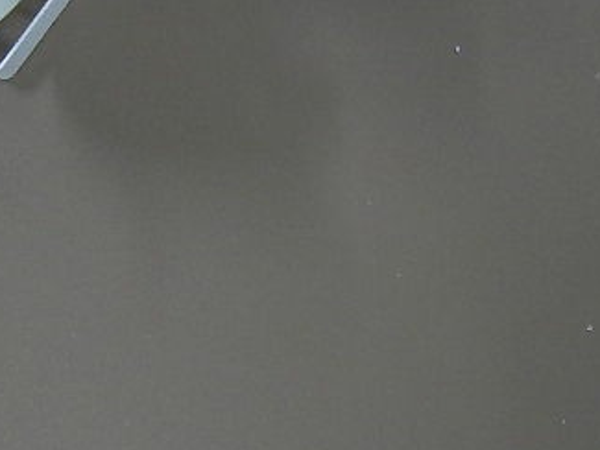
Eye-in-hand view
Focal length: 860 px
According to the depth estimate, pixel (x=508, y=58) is 34.9 cm from the camera.
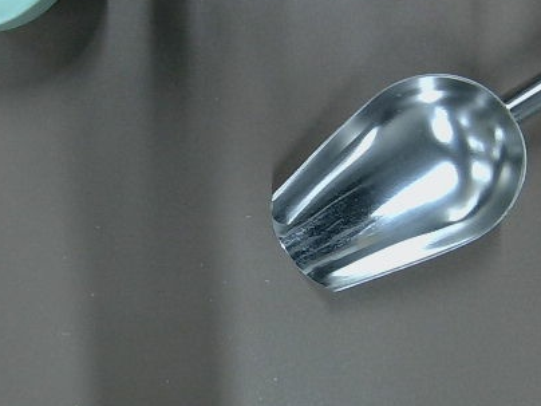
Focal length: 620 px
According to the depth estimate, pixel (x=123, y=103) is 39.7 cm from the camera.
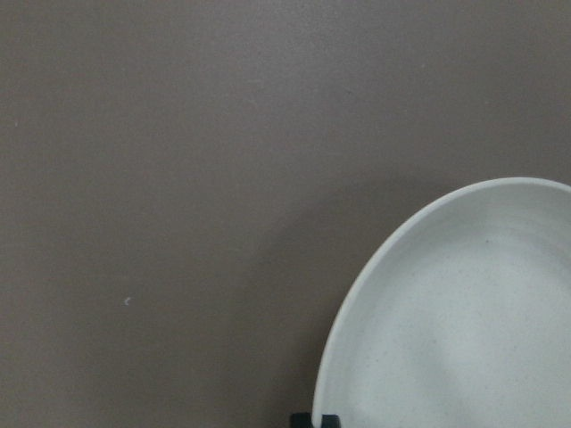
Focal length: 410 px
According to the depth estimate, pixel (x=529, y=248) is 20.8 cm from the camera.
